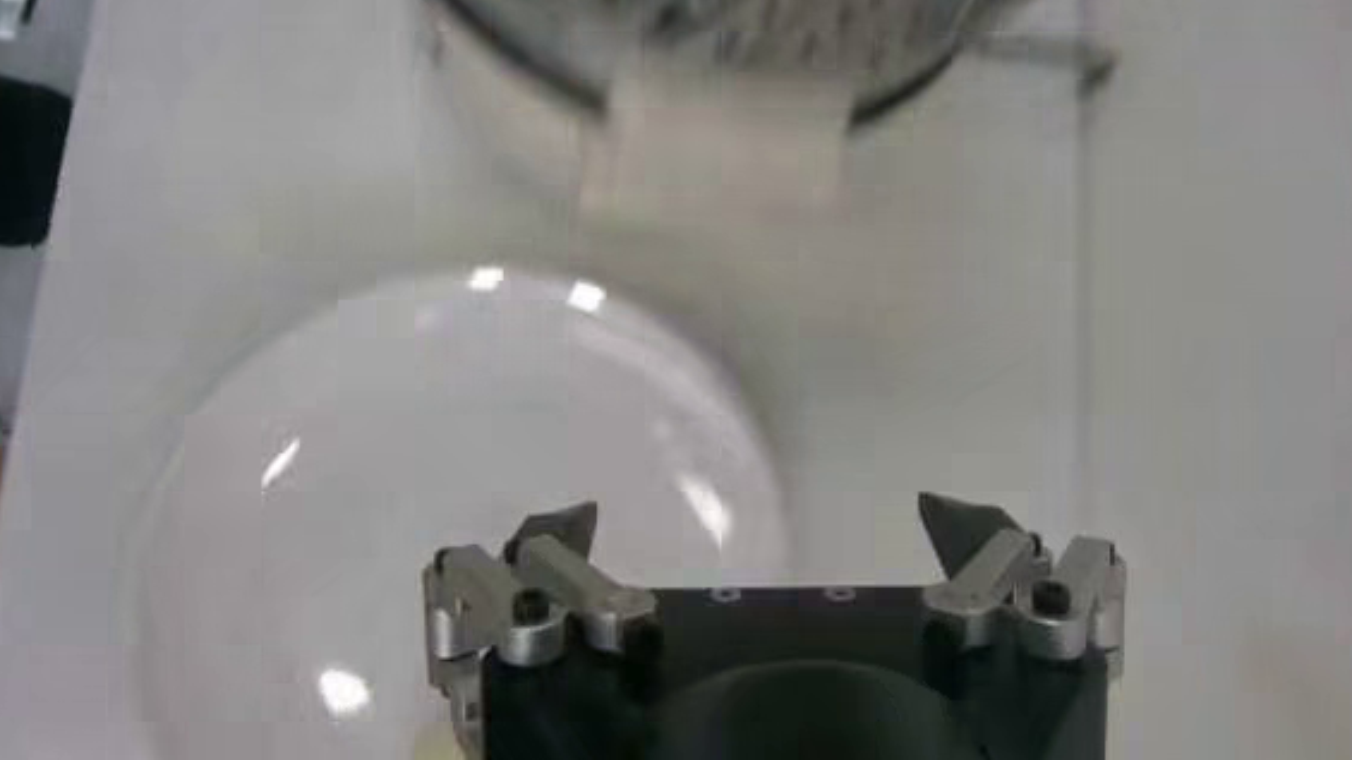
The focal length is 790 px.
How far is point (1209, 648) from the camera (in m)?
0.408
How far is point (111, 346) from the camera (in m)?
0.380
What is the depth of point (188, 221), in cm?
39.6
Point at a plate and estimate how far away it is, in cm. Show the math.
Location: (267, 550)
Edges: (150, 630), (710, 368)
Apparent span = √((710 - 150)² + (630 - 368)²) = 618 px
Actual span ≈ 28.8 cm
Distance = focal length × actual span / apparent span = 790 × 28.8 / 618 = 36.8 cm
